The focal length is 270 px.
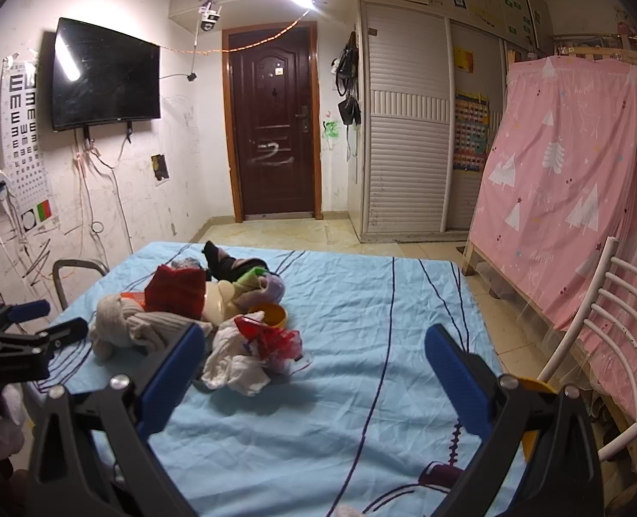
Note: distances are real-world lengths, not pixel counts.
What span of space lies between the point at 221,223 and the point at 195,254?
2412 millimetres

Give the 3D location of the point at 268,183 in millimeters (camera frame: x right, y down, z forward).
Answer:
(-503, -760, 2566)

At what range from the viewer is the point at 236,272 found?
1.078 feet

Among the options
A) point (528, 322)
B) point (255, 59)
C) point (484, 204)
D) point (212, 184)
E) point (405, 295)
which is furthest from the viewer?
point (212, 184)

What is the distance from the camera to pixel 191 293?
23.7cm

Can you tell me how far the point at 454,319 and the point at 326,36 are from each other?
8.669ft

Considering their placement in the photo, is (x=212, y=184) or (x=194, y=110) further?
(x=212, y=184)

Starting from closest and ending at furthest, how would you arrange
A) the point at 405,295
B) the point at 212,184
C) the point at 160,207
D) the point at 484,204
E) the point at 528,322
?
the point at 405,295 → the point at 528,322 → the point at 484,204 → the point at 160,207 → the point at 212,184

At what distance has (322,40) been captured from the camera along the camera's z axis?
1849 mm

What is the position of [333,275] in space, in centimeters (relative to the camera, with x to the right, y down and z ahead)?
(2.1, 2.3, 36.9)

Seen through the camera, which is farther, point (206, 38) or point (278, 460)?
point (206, 38)

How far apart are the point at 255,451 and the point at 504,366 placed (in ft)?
4.341

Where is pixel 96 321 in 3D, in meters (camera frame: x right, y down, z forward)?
(-0.237, 0.068, 0.203)

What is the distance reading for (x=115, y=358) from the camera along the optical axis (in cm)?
21.2

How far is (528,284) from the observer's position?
1.056 m

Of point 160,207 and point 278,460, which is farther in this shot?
point 160,207

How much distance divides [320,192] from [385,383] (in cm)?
250.3

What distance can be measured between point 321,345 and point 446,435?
0.149m

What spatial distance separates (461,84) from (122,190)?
256.5 centimetres

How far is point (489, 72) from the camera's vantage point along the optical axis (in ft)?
4.991

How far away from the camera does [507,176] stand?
1.204 metres

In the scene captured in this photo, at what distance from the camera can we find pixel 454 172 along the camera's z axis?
1.960 metres

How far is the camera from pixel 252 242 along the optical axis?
7.377 ft
